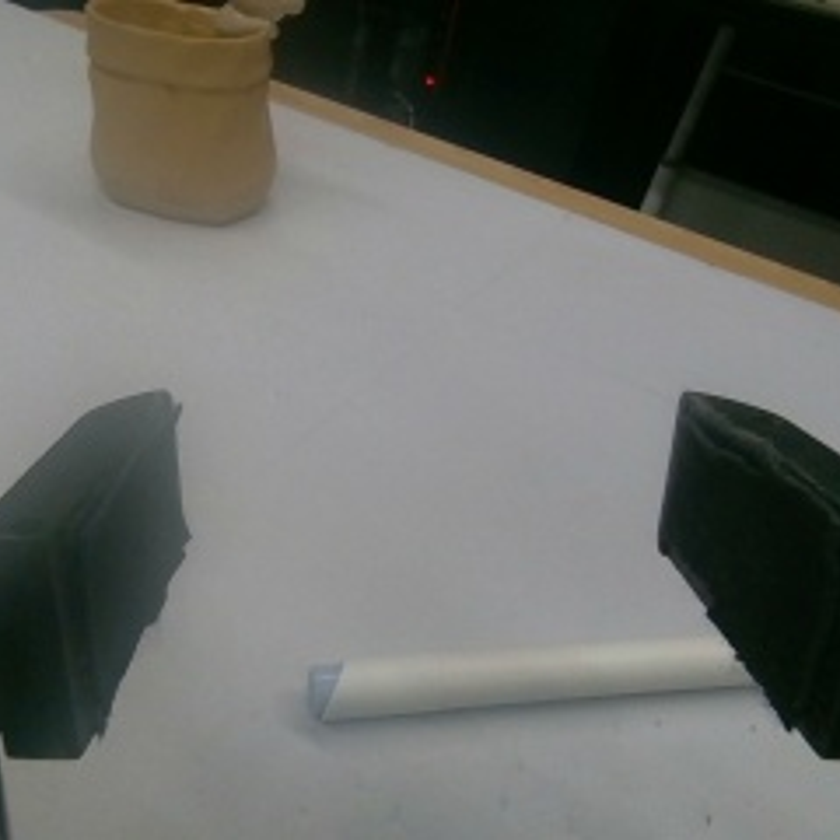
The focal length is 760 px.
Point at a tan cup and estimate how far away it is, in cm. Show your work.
Pixel: (180, 71)
Endpoints: (96, 112), (267, 112)
Size in the image = 267 - 96 = 171 px
True size: about 7.2 cm
Distance from the camera = focal length * true size / size in the image = 760 * 7.2 / 171 = 32.0 cm
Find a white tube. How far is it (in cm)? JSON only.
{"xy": [362, 691], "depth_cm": 16.2}
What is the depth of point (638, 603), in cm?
20.8
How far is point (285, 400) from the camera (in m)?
0.253
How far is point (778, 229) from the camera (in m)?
1.500
